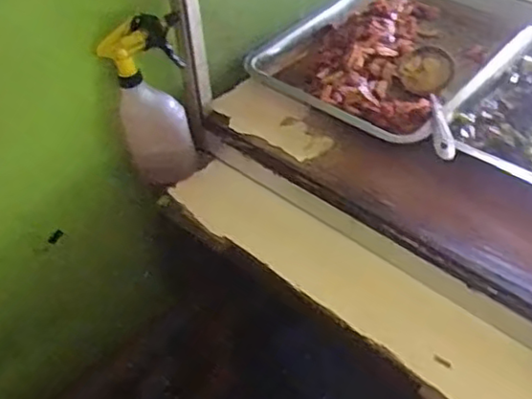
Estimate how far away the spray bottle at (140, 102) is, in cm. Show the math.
Edges: (135, 15), (160, 186)
Real size ≈ 22.5 cm
Apparent size = √((160 - 135)² + (186 - 15)²) = 173 px
Focal length ≈ 660 px
Depth = focal length · real size / apparent size = 660 · 22.5 / 173 = 85.8 cm
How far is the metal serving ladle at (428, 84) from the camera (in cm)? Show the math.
Edges: (440, 47), (440, 159)
Real size ≈ 13.9 cm
Apparent size = 159 - 47 = 112 px
Depth = focal length · real size / apparent size = 660 · 13.9 / 112 = 81.9 cm
